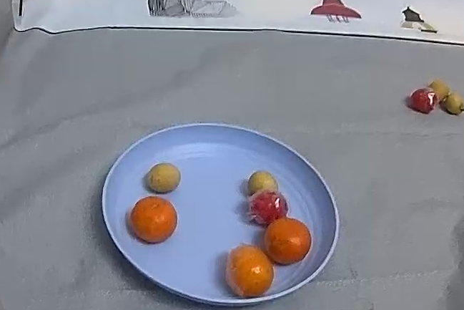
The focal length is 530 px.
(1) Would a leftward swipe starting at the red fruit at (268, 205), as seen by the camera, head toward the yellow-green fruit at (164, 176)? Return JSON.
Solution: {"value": "yes"}
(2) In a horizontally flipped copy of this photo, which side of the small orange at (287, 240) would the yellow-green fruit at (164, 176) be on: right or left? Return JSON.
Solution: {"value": "right"}
